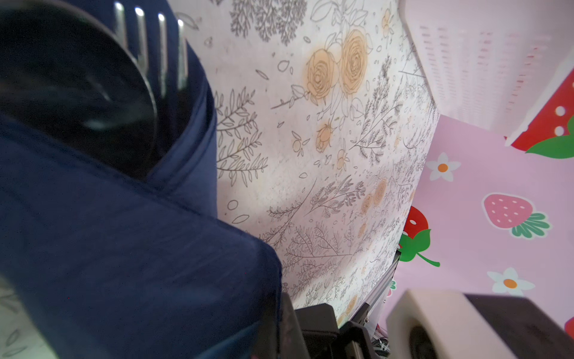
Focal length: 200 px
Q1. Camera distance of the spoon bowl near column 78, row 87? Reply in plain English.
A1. Measured from the camera, the spoon bowl near column 78, row 87 is 2.2 inches away.

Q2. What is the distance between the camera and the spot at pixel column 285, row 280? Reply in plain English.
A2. The photo places the spot at pixel column 285, row 280 at a depth of 6.8 inches.

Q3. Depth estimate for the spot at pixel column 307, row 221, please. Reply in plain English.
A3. The spot at pixel column 307, row 221 appears at a camera distance of 6.7 inches.

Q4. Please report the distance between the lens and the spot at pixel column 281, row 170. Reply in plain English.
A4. Seen from the camera, the spot at pixel column 281, row 170 lies at a depth of 5.1 inches.

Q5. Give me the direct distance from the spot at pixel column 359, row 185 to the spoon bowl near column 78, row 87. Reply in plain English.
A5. The actual distance between the spot at pixel column 359, row 185 and the spoon bowl near column 78, row 87 is close to 8.8 inches.

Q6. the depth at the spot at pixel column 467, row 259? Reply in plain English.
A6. Measured from the camera, the spot at pixel column 467, row 259 is 18.2 inches away.

